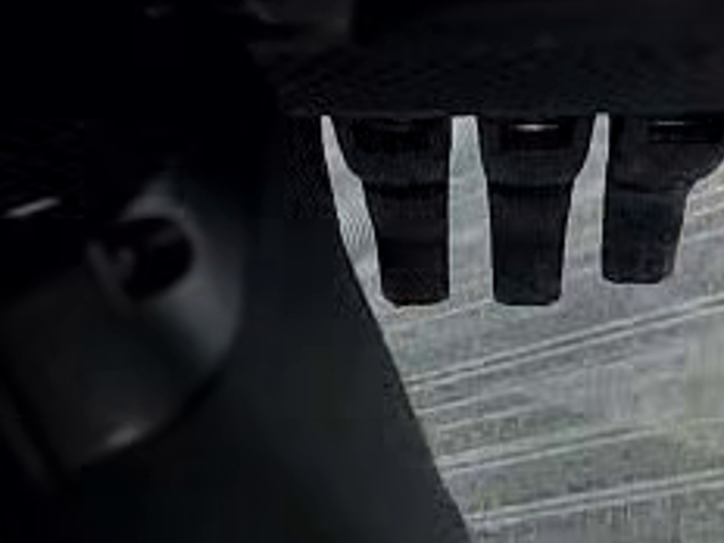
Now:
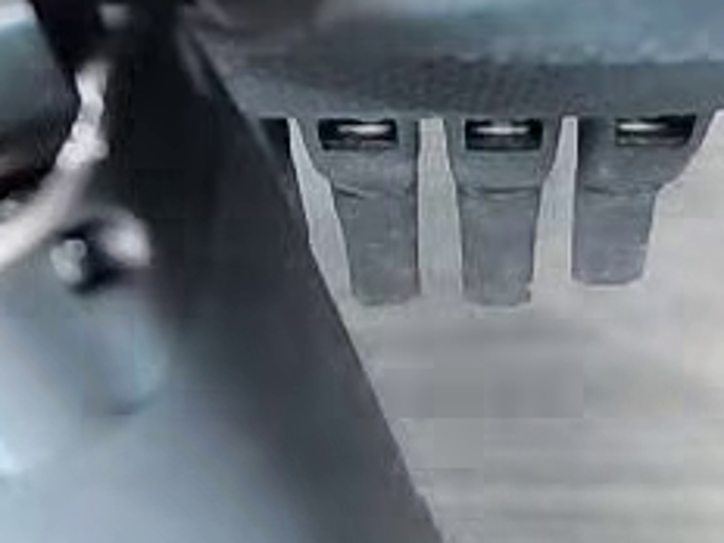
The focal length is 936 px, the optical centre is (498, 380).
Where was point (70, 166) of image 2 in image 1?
moved
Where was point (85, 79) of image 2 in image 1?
moved
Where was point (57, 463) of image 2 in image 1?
moved
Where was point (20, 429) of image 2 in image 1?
moved
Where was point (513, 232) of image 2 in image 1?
moved
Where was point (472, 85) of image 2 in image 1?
on the gripper
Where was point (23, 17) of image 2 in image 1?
moved
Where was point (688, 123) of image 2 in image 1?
on the gripper
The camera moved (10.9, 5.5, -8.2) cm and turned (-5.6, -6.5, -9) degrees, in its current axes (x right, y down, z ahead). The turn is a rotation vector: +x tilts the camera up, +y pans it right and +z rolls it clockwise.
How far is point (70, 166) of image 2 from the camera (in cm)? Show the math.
Match in image 1: it moved, so can't triangulate
Depth: about 5.1 cm
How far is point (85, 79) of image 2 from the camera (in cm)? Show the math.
Match in image 1: it moved, so can't triangulate
Depth: about 5.1 cm
